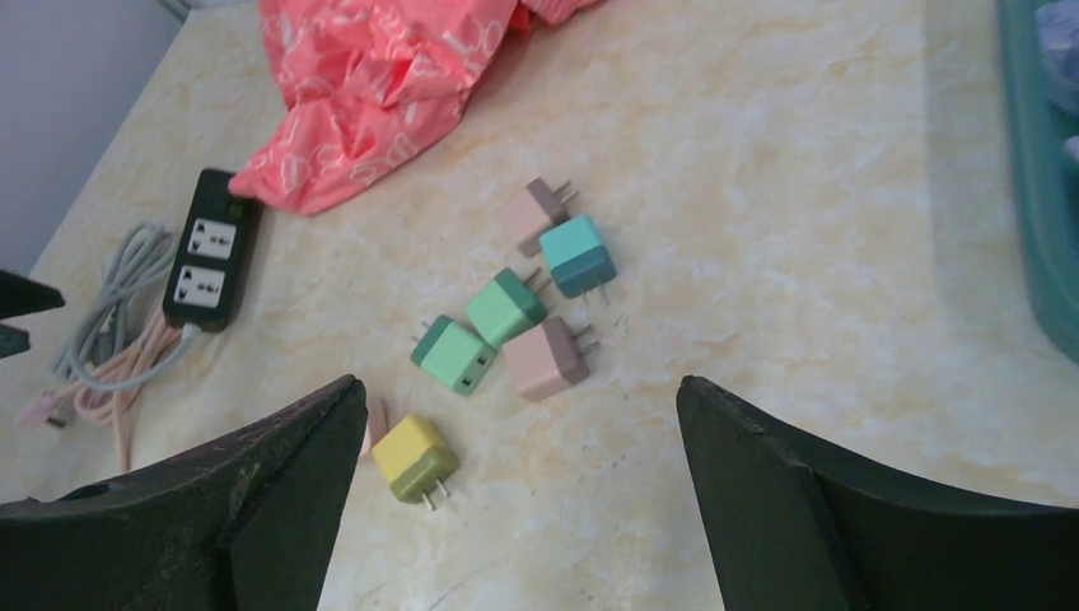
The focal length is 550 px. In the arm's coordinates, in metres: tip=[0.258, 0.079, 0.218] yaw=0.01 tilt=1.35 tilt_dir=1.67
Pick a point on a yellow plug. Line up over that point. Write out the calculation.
Yellow plug: at (414, 455)
Spot straight below the gripper: (651, 495)
Gap right in the picture ≈ -0.149 m
Gap up in the picture ≈ 0.028 m
Picture right, in the arm's axes = (cos(yaw), sin(yaw)) = (cos(0.01), sin(0.01)) = (1.000, 0.010)
Picture up, in the arm's axes = (-sin(yaw), cos(yaw)) = (-0.010, 1.000)
Move = gap right × picture right + gap up × picture up = -0.149 × (1.000, 0.010) + 0.028 × (-0.010, 1.000) = (-0.149, 0.027) m
New position = tip + move = (0.258, 0.079) + (-0.149, 0.027) = (0.109, 0.106) m
Length of the move = √((-0.149)² + 0.027²) = 0.151 m
Lined up to begin with (within 0.02 m)? 0.151 ≥ 0.02, so no
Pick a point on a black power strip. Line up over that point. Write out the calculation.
Black power strip: at (204, 293)
Spot straight below the gripper: (651, 495)
Gap right in the picture ≈ -0.373 m
Gap up in the picture ≈ 0.182 m
Picture right, in the arm's axes = (cos(yaw), sin(yaw)) = (cos(0.01), sin(0.01)) = (1.000, 0.010)
Picture up, in the arm's axes = (-sin(yaw), cos(yaw)) = (-0.010, 1.000)
Move = gap right × picture right + gap up × picture up = -0.373 × (1.000, 0.010) + 0.182 × (-0.010, 1.000) = (-0.375, 0.178) m
New position = tip + move = (0.258, 0.079) + (-0.375, 0.178) = (-0.117, 0.257) m
Length of the move = √((-0.375)² + 0.178²) = 0.415 m
Lined up to begin with (within 0.02 m)? 0.415 ≥ 0.02, so no
